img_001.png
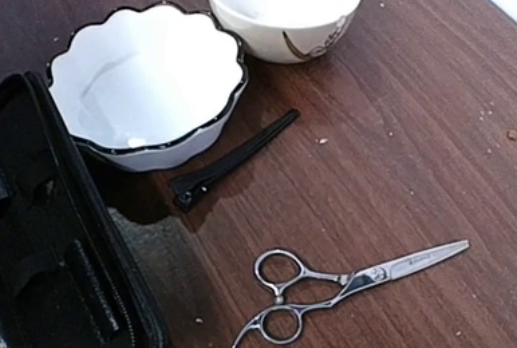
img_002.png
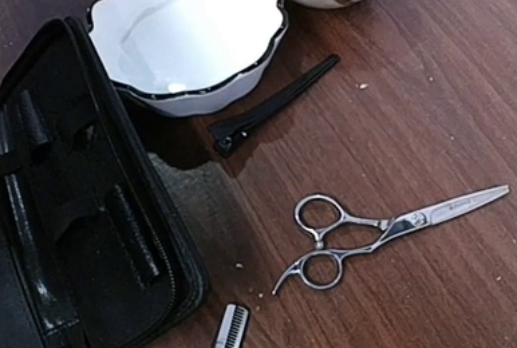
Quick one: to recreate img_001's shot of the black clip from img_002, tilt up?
Yes
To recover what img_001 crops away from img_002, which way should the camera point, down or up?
Down
